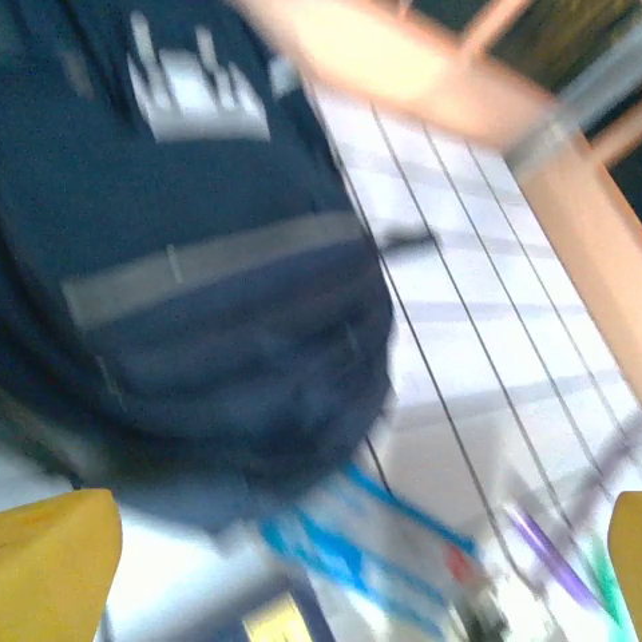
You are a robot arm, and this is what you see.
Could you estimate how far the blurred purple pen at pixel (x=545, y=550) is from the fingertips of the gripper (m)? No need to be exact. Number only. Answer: 0.41
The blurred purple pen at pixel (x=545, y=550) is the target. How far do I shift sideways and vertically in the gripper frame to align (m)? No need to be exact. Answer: 0.16 to the right and 0.30 down
